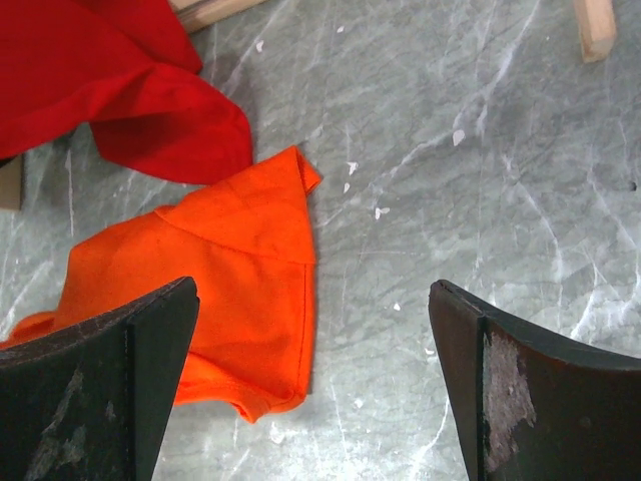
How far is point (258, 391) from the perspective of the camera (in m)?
0.268

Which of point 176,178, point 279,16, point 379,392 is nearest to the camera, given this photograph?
point 379,392

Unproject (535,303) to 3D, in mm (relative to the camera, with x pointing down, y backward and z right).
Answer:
(40, -239, 126)

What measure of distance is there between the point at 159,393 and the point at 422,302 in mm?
189

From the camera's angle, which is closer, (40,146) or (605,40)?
(605,40)

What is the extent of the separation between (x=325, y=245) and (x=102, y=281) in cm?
17.0

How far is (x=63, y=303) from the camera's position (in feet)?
1.042

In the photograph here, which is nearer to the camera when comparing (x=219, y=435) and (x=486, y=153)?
(x=486, y=153)

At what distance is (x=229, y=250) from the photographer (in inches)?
11.51

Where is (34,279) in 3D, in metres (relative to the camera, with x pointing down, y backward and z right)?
(0.047, -0.442, -0.333)

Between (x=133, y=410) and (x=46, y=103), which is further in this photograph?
(x=46, y=103)

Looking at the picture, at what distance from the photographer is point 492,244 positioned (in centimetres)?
25.2

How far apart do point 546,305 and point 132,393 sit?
22.8 centimetres

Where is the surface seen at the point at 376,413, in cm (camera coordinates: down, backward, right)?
(12.1, -27.1, 3.3)

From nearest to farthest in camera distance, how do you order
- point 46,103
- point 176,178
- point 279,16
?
point 46,103 < point 279,16 < point 176,178

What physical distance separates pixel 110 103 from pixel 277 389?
0.809ft

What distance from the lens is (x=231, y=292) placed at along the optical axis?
29.2 centimetres

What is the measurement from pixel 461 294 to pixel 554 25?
0.730ft

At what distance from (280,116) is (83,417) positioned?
0.932 ft

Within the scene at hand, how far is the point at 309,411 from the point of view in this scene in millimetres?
291

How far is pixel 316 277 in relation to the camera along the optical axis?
299 mm

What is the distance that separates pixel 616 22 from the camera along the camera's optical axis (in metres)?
0.236

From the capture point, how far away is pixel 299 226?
295 mm
